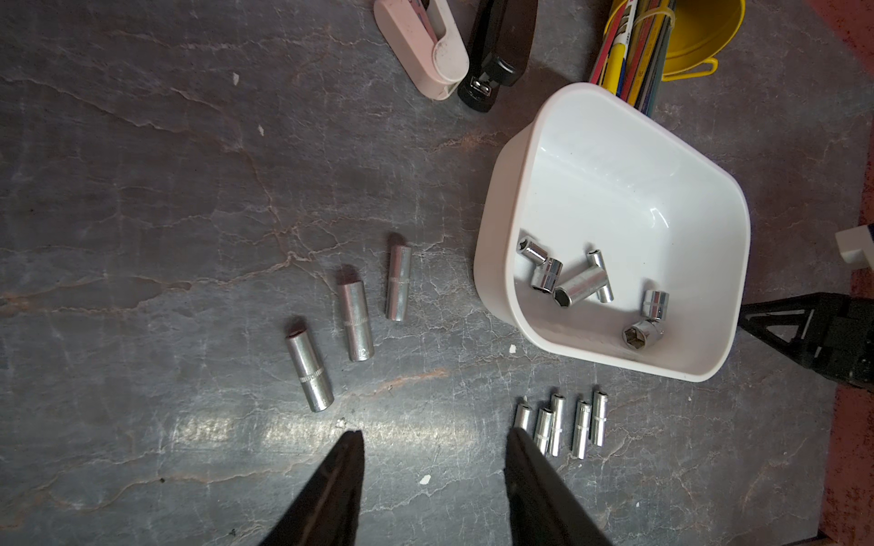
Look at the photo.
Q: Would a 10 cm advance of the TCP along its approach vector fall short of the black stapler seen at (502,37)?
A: yes
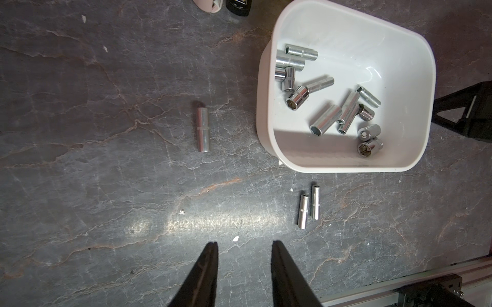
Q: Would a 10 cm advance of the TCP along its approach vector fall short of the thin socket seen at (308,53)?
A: yes
